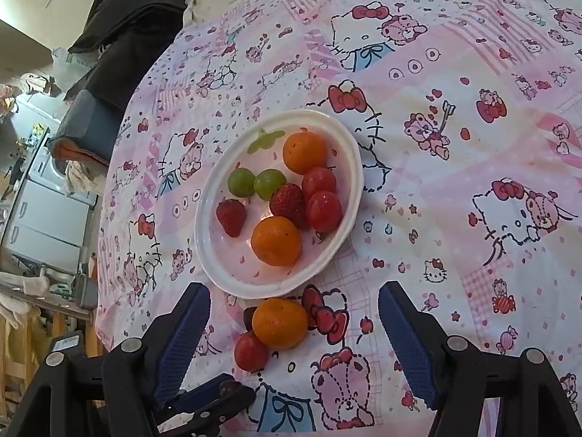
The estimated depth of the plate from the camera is 29.4 cm.
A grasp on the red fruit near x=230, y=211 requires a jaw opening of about 3.2 cm.
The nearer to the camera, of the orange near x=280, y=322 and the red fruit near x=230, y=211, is the orange.
